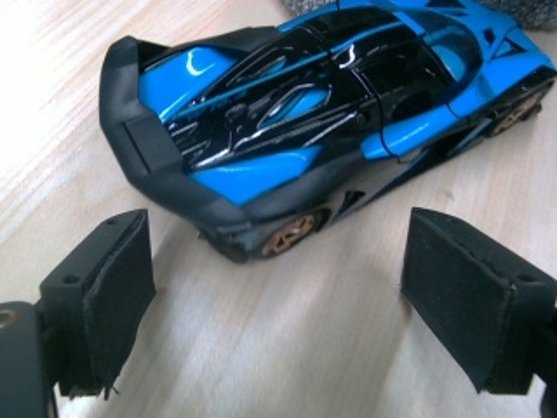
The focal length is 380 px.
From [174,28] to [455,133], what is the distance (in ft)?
0.39

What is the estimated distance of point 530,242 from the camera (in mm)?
124

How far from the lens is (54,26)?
0.496ft

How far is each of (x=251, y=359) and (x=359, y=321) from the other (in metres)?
0.03

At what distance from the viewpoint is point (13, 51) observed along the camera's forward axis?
0.14 meters

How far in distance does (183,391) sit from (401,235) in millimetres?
77

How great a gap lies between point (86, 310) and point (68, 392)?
0.66 inches

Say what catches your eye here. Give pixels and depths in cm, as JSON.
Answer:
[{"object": "car", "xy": [326, 105], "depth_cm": 10.4}]

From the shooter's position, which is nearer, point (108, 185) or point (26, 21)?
point (108, 185)

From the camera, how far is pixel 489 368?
68mm

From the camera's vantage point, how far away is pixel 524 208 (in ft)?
0.43

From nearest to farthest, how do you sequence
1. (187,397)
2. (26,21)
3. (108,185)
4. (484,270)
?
(484,270), (187,397), (108,185), (26,21)

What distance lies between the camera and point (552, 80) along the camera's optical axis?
129mm

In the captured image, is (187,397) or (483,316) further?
(187,397)

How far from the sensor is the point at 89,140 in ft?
0.41

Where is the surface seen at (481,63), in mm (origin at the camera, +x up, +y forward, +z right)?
(46, 125, 63)

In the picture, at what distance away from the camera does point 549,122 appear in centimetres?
15.0

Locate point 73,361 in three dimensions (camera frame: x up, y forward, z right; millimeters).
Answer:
(-27, 62, -36)
